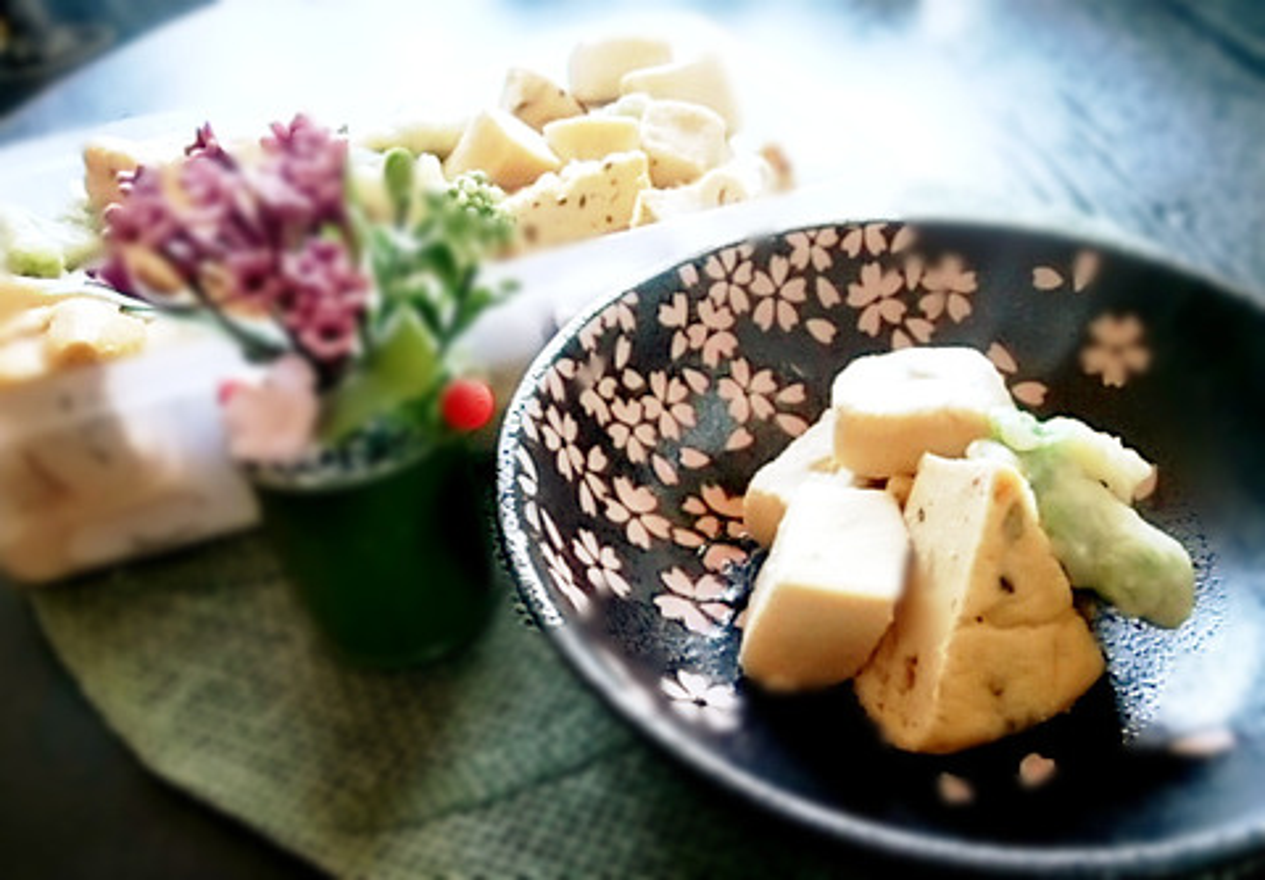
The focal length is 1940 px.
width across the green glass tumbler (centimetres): 4.3
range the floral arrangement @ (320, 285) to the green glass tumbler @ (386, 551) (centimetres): 5.2
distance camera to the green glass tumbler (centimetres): 35.8
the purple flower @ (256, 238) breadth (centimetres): 4.6
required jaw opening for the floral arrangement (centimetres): 7.4
